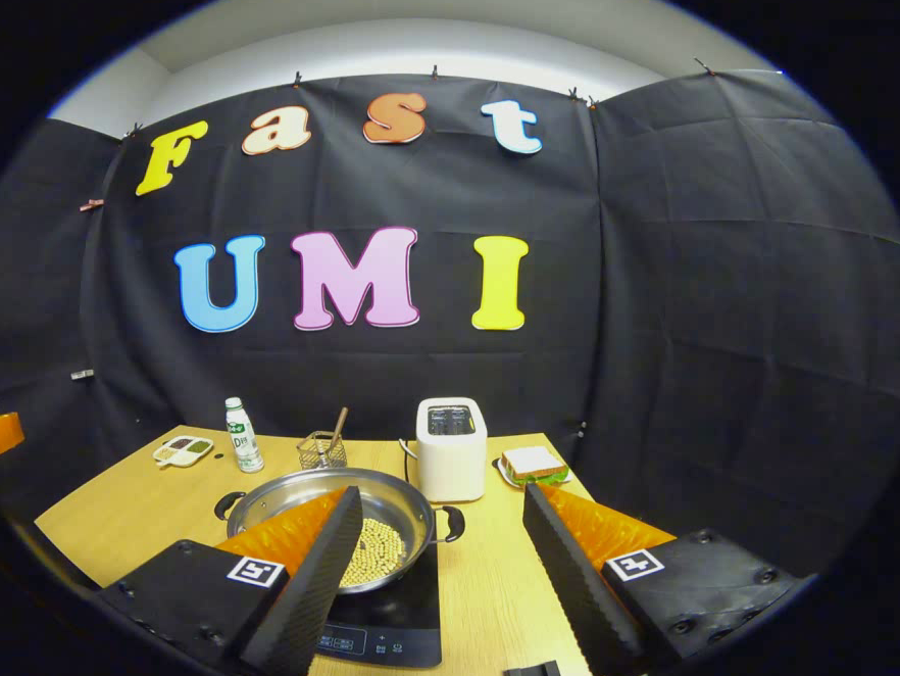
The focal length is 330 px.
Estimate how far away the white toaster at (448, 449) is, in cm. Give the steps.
Real size: about 11.8 cm
Edge pixels: (419, 450), (486, 448)
Apparent size = sqrt((486 - 419)^2 + (450 - 448)^2) = 67 px
Depth = focal length * real size / apparent size = 330 * 11.8 / 67 = 58.1 cm
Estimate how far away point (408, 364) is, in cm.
97.7
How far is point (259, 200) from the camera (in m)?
0.827
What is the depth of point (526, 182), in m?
0.928
